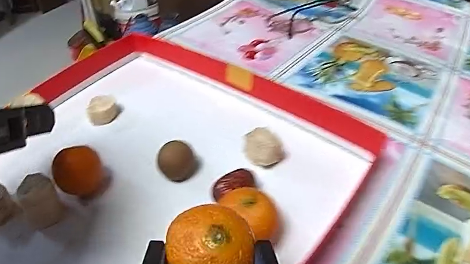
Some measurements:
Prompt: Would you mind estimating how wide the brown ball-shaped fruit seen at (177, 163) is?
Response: I'd estimate 23 millimeters.

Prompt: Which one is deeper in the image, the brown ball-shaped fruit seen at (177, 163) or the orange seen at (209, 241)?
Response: The brown ball-shaped fruit is further.

